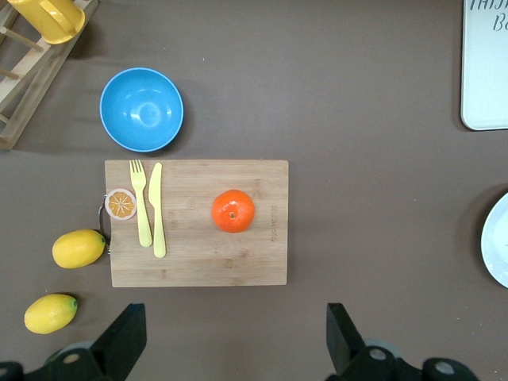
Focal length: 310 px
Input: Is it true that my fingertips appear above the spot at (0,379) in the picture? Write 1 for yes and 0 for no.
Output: 1
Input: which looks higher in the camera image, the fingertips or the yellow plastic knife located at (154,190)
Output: the yellow plastic knife located at (154,190)
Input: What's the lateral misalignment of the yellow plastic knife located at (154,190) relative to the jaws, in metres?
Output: left by 0.174 metres
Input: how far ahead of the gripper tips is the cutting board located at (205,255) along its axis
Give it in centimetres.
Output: 40.6 centimetres
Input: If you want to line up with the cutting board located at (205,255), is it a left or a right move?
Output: left
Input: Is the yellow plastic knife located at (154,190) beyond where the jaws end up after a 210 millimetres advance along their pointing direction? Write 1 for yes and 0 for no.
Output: 1
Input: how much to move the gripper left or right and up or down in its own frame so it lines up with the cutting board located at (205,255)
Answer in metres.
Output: left by 0.087 metres / down by 0.090 metres
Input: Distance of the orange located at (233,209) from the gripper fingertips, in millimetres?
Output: 350 millimetres
